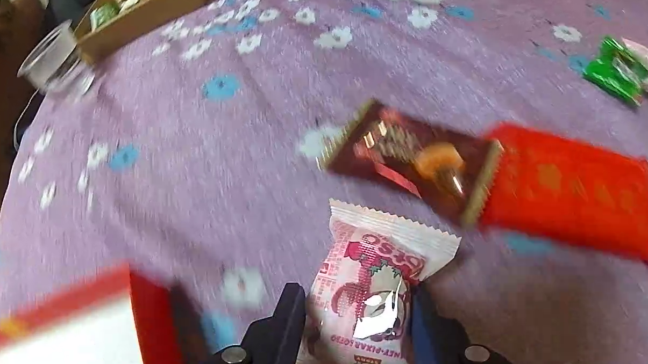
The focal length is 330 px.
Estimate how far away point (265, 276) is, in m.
0.139
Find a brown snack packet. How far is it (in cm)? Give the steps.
Position in the image: (446, 167)
Opposite edges: (343, 133), (489, 186)
Size in the image = sqrt((489 - 343)**2 + (186 - 133)**2) = 155 px
Physical size ~ 7.2 cm
Depth = focal length * physical size / size in the image = 330 * 7.2 / 155 = 15.3 cm
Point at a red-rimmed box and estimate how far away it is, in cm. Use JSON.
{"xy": [94, 318], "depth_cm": 12.5}
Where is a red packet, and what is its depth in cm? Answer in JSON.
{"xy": [563, 189], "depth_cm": 12.5}
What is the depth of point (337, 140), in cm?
16.5
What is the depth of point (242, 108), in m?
0.188
